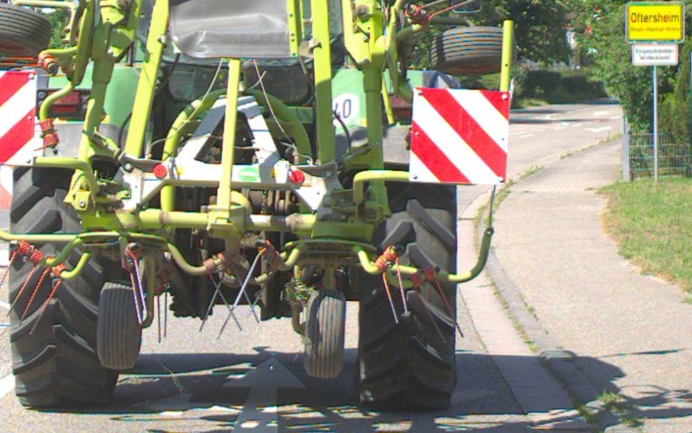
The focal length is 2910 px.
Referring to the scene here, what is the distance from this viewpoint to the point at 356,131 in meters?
13.2

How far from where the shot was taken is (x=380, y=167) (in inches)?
514

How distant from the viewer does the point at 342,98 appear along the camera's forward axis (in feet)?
43.1

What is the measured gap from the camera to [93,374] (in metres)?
14.5

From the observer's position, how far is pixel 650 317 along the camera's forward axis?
21.5 m

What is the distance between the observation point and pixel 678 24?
162 feet

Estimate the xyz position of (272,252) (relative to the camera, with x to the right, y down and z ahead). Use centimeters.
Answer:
(-37, 18, 1481)

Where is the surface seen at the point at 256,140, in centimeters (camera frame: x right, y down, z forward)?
(-40, -34, 1306)

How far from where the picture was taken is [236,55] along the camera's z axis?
1239 centimetres

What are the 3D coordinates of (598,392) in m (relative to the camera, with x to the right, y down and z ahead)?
(1.42, 0.98, 16.45)

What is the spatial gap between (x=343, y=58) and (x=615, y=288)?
40.2ft

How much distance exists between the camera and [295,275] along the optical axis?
1276cm

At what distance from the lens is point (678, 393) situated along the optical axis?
16163 mm

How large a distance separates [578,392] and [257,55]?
4.94 meters

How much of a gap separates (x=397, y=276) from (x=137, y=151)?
4.43 feet
